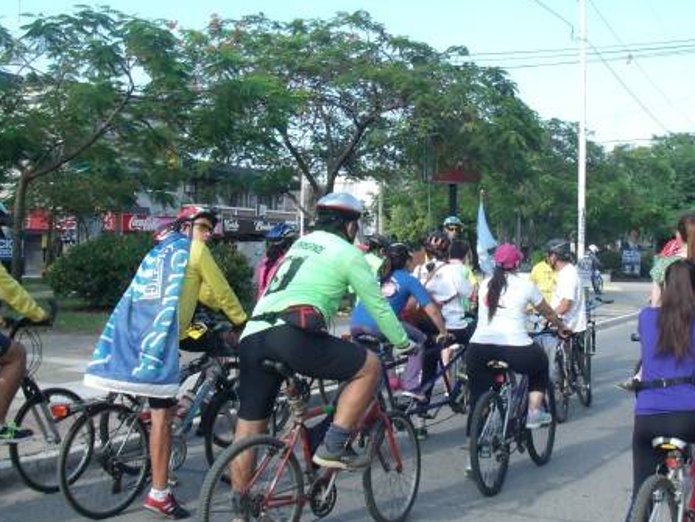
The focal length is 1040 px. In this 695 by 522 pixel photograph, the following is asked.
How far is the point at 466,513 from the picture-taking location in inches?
259

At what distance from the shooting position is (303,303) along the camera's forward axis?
17.5 ft

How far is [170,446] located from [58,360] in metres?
7.20

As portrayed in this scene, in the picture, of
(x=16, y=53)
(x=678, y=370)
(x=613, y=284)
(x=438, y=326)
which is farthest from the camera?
(x=613, y=284)

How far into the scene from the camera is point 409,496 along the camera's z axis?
636cm

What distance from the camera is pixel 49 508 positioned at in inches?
263

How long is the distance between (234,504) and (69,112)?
12.1 m

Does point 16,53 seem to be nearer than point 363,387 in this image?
No

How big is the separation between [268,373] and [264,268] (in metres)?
4.28

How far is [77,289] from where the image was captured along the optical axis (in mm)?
20125

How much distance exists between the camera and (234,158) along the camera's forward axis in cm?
2145

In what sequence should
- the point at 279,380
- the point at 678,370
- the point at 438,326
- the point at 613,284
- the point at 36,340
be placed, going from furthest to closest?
1. the point at 613,284
2. the point at 36,340
3. the point at 438,326
4. the point at 279,380
5. the point at 678,370

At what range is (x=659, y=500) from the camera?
14.5 ft

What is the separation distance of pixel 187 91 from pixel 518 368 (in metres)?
10.8

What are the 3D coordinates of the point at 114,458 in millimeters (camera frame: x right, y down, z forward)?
(-1395, 1191, 6427)

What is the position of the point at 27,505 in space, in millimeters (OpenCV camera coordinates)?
(-2005, 1538, 6771)

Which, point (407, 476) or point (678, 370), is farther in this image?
point (407, 476)

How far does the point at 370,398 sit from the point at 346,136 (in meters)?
18.5

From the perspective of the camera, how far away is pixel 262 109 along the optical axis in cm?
2024

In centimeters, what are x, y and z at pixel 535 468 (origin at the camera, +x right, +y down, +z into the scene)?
(145, 160, 794)

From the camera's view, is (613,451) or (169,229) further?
(613,451)

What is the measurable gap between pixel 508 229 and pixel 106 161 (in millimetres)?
28069

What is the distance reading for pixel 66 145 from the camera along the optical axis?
1765 centimetres
